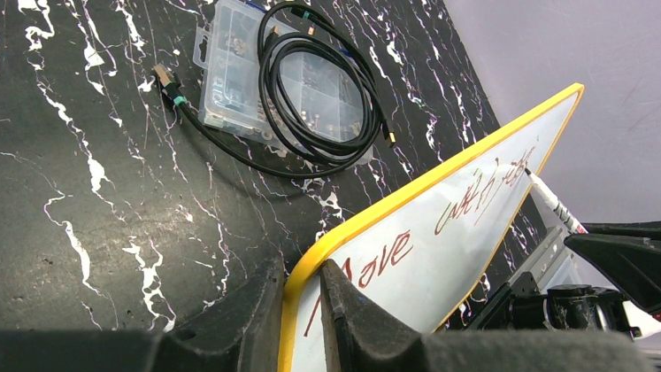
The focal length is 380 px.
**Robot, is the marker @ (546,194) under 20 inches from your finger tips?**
Yes.

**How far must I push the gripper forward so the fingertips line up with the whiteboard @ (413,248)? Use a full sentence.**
Counting only the direction the gripper points, the whiteboard @ (413,248) is ahead of the jaw tips by 1.6 inches.

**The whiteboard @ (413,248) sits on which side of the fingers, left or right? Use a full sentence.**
To line up with the whiteboard @ (413,248), the gripper must shift right.

